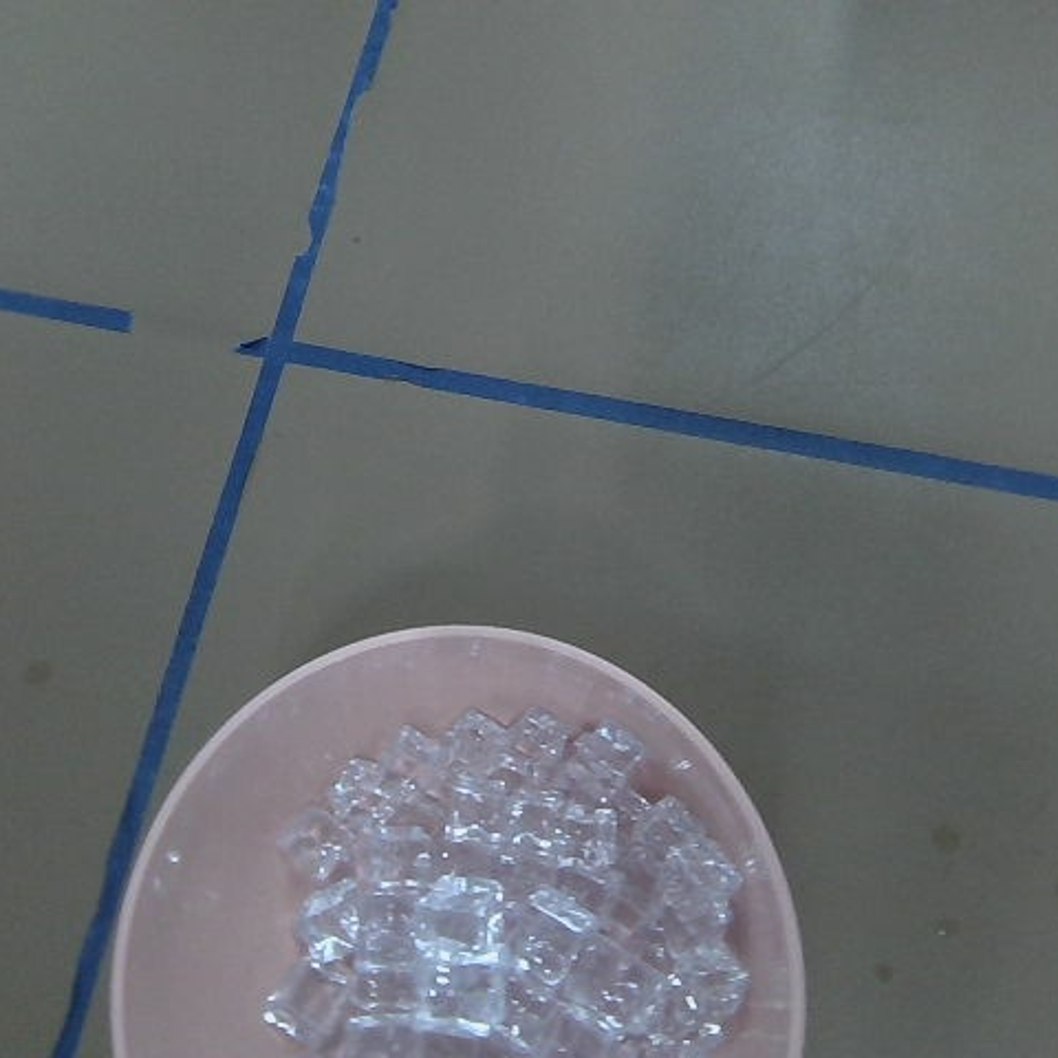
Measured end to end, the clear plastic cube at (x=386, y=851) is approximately 1 in.
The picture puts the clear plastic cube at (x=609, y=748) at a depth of 14 in.
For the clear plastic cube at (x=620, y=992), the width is 1 in.
